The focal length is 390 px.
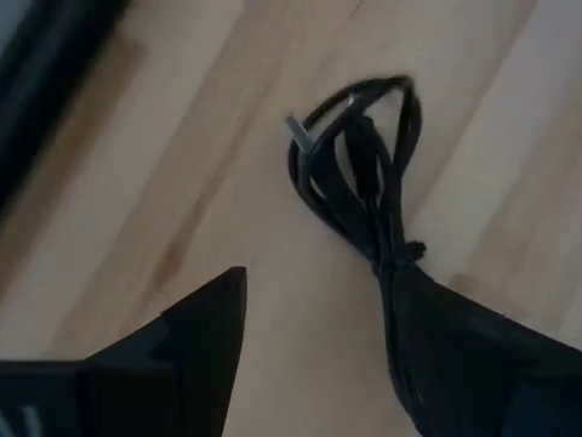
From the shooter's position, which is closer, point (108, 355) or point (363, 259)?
point (108, 355)

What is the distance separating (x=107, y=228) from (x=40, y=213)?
27 mm

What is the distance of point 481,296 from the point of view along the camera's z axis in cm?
13.2

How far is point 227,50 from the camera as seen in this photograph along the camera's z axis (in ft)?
0.466

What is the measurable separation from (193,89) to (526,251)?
129 millimetres

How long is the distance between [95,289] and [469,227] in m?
0.134

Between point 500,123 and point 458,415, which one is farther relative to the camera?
point 500,123

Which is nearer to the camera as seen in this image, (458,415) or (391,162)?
(458,415)

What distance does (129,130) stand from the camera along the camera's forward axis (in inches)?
5.63

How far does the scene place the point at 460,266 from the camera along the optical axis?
0.132 m

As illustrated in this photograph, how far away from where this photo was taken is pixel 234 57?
5.57 inches

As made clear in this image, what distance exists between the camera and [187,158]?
141 millimetres

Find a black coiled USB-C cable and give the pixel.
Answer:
[361,170]

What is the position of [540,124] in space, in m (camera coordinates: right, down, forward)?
(0.085, -0.032, 0.133)

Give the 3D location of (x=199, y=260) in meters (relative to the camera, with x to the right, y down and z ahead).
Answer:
(-0.032, 0.015, 0.139)

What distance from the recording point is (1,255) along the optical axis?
14.4cm

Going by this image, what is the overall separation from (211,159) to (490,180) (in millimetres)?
97

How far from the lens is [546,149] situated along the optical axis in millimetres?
132
